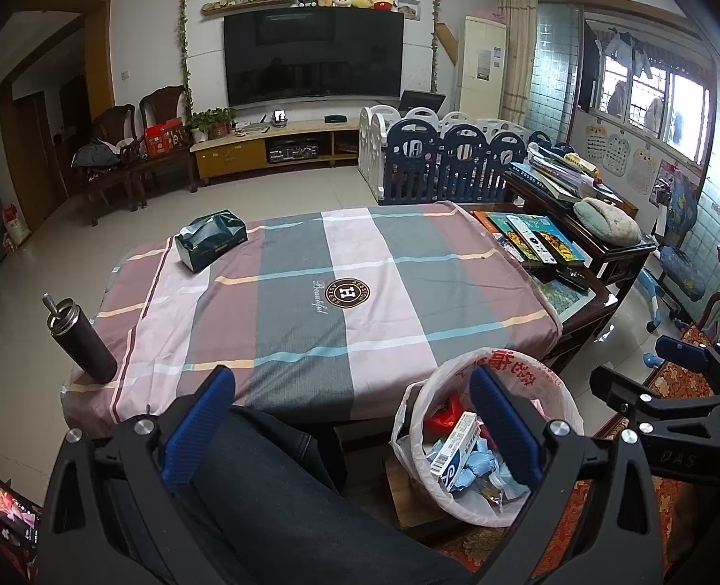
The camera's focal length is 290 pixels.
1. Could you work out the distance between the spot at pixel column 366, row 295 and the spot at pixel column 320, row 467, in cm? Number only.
30.7
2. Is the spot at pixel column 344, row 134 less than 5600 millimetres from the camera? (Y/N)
Y
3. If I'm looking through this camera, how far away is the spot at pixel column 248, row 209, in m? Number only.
1.818
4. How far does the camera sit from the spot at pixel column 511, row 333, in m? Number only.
0.463
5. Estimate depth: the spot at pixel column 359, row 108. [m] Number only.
2.423
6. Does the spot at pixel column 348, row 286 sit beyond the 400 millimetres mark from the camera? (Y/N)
Y
